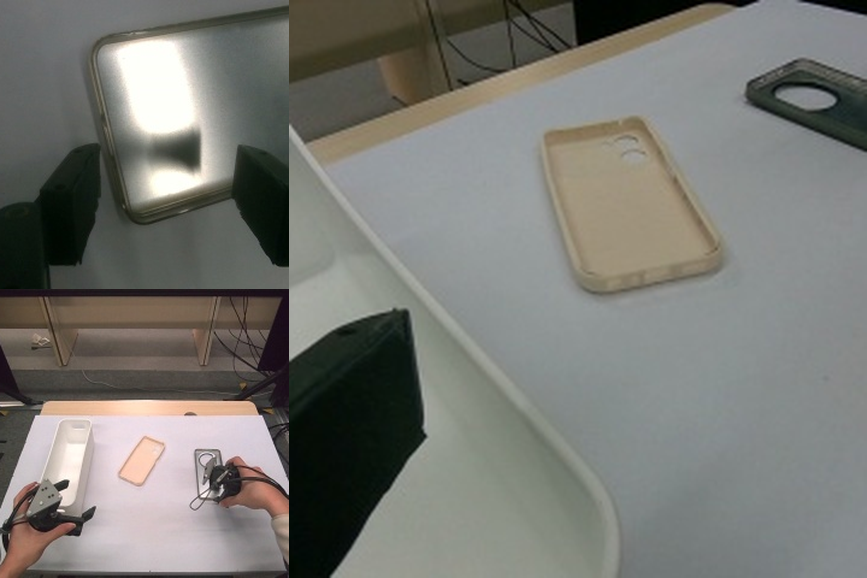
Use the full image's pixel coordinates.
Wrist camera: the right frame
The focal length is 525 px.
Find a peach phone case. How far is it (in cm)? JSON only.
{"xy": [627, 203], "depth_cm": 32.7}
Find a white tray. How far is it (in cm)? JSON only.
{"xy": [485, 362], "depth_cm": 11.8}
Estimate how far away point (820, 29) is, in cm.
53.6
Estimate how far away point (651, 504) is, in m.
0.188
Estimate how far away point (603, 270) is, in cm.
28.3
